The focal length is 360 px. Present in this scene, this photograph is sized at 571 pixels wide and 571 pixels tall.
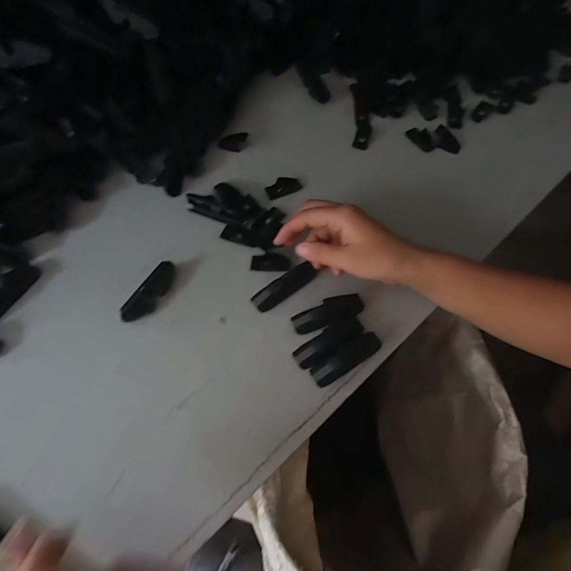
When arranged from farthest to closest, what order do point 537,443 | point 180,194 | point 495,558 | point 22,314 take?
point 537,443 > point 180,194 > point 22,314 > point 495,558

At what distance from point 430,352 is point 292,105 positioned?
38.3cm

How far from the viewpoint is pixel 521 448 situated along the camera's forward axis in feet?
1.201

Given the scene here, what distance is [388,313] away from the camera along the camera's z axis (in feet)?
1.204

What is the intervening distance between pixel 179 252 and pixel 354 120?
29.4cm

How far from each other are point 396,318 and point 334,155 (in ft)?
0.752

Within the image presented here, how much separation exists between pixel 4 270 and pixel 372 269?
367mm

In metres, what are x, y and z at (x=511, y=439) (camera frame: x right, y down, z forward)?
(0.235, 0.160, 0.375)

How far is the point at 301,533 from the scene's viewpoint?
1.104 feet

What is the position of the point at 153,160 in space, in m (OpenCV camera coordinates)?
(-0.157, -0.149, 0.430)

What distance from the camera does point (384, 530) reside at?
1.754 ft

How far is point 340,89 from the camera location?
0.508 m

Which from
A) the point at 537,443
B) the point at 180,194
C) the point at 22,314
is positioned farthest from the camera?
the point at 537,443

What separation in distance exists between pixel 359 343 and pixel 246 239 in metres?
0.164

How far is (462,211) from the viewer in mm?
469

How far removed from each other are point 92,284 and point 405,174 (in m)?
0.392

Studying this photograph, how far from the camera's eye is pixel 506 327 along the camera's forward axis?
33.9 cm

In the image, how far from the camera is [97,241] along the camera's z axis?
39.2 centimetres

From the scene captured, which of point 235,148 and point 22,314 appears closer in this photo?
point 22,314

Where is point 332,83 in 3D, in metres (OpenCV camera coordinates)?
(0.067, -0.285, 0.509)

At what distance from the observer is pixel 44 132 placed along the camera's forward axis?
368 millimetres

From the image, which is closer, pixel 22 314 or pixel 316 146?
pixel 22 314
